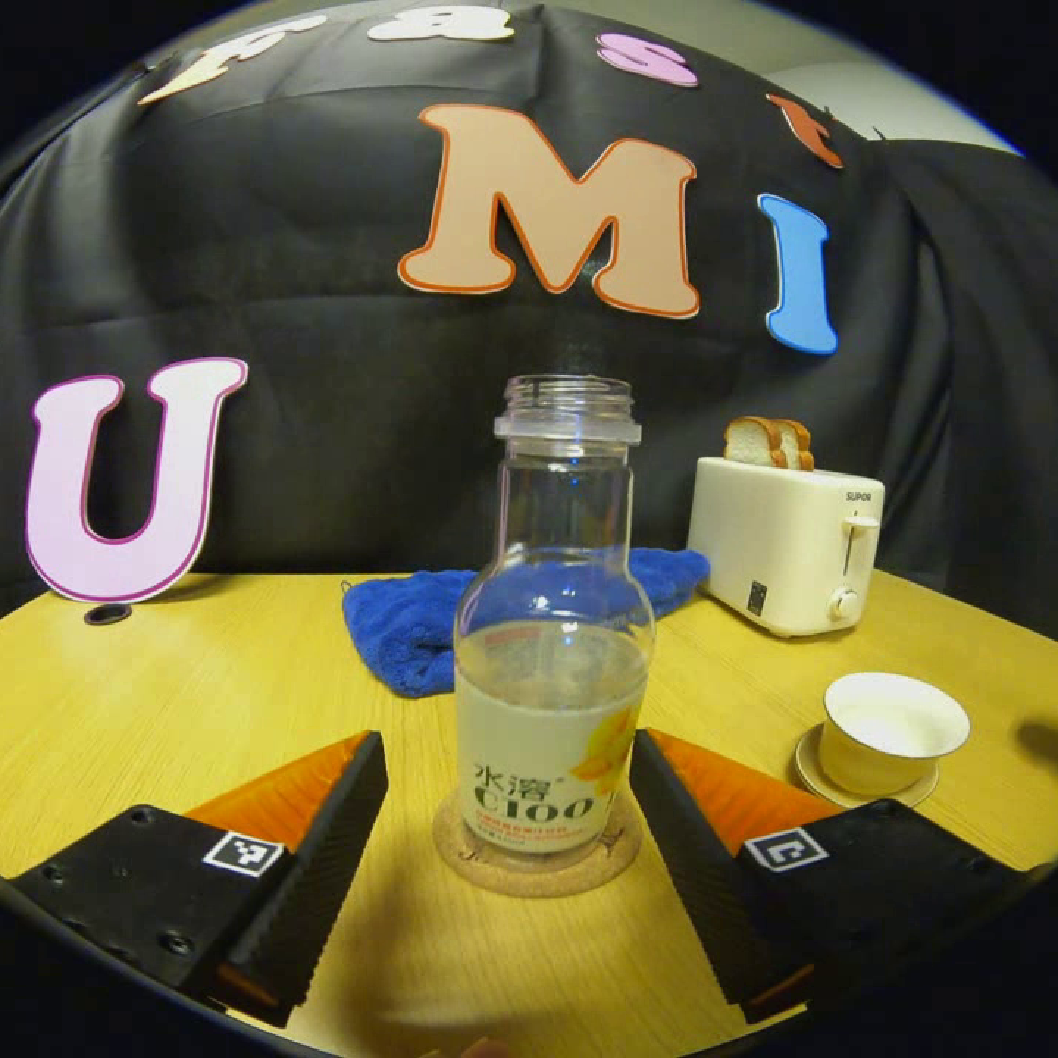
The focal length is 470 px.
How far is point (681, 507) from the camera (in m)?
0.53
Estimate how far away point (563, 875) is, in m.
0.13
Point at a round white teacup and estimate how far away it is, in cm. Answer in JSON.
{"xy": [870, 717], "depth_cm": 16.6}
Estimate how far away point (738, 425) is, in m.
0.42
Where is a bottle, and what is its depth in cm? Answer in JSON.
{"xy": [550, 637], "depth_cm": 10.6}
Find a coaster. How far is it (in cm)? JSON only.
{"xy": [504, 872], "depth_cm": 12.8}
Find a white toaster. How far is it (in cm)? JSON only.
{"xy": [785, 523], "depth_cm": 32.8}
